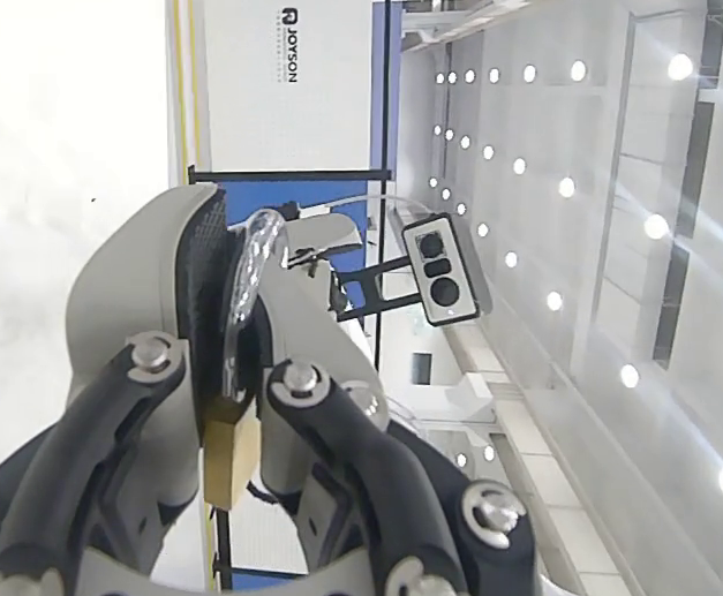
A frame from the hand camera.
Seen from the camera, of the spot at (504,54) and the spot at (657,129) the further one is the spot at (504,54).
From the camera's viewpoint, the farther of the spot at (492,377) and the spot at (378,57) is the spot at (492,377).
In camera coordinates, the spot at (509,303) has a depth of 8.11m.
